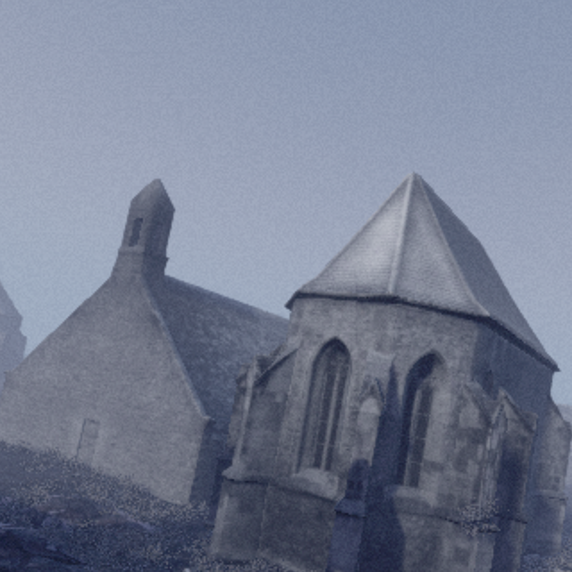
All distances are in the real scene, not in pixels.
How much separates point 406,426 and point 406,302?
327 cm

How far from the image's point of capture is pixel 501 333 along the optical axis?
1627 cm

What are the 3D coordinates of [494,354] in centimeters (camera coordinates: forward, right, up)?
(1615, 617, -206)

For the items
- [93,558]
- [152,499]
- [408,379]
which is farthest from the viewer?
[152,499]

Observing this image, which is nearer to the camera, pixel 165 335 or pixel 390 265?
pixel 390 265

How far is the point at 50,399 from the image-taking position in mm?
27309

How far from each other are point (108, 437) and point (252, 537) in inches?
461

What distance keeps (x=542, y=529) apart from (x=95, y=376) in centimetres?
2003

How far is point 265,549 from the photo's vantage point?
14629 mm

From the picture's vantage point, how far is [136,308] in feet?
83.4

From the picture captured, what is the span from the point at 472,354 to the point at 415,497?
410 cm

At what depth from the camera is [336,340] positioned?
1524 centimetres

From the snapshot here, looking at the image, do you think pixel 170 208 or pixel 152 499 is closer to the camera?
pixel 152 499

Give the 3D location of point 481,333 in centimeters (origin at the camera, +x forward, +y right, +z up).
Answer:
(1516, 541, -134)

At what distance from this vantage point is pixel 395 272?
1527 centimetres

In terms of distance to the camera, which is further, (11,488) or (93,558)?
(11,488)

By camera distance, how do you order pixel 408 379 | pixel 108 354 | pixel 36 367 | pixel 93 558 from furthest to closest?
1. pixel 36 367
2. pixel 108 354
3. pixel 408 379
4. pixel 93 558

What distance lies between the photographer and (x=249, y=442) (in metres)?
15.0

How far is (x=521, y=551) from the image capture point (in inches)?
593

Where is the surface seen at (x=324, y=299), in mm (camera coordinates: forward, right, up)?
(15641, 1115, -431)

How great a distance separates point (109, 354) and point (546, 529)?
1979 centimetres

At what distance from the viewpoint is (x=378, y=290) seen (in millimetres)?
14777

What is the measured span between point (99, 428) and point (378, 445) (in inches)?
607
